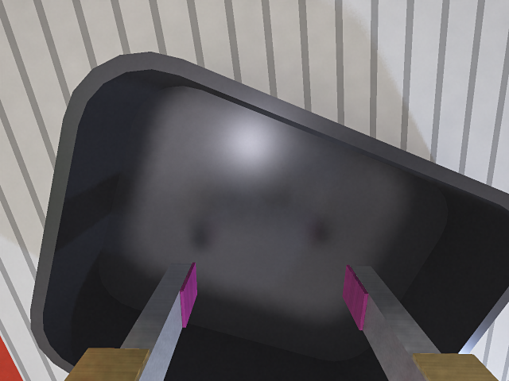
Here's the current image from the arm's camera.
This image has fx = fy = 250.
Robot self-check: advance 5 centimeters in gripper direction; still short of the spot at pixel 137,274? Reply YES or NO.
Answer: NO
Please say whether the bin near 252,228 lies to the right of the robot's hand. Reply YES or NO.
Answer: NO
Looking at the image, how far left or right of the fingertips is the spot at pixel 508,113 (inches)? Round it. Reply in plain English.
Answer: The TCP must translate sideways to align with the spot at pixel 508,113, by 6 inches to the right.
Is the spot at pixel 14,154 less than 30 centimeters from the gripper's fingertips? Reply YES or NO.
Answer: YES
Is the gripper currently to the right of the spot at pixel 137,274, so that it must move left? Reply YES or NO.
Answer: YES
